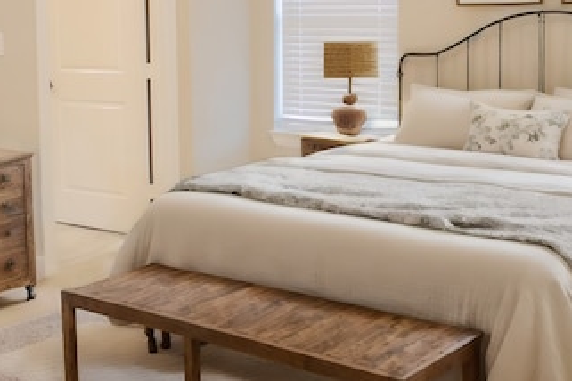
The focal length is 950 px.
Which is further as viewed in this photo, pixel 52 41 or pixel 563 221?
pixel 52 41

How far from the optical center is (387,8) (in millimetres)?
5737

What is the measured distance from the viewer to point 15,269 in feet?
14.7

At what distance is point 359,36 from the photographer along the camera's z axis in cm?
588

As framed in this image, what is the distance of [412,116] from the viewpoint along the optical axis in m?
5.12

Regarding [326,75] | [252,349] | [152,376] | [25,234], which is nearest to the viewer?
[252,349]

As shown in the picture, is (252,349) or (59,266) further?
(59,266)

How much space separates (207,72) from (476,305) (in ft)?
10.7

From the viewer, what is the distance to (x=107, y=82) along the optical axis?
5961 mm

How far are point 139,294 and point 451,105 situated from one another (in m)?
2.29

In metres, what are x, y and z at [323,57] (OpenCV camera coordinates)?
(0.23, -0.82, 5.89)

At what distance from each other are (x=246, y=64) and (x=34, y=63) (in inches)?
66.8

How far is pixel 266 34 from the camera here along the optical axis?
20.2ft

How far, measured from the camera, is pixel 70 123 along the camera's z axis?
6185 millimetres

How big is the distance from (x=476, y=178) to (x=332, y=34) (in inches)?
85.6

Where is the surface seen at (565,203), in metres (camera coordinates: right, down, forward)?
(1.04, 0.05, 3.60)

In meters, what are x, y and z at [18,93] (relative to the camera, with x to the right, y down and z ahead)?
(-1.38, -0.50, 4.84)

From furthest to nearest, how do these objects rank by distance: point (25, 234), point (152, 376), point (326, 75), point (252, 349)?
point (326, 75) > point (25, 234) > point (152, 376) > point (252, 349)

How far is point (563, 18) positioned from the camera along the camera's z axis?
5.11m

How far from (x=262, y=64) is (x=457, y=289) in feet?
11.2

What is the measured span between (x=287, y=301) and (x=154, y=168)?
278 cm

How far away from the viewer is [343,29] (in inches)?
233

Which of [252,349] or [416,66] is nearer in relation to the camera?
[252,349]
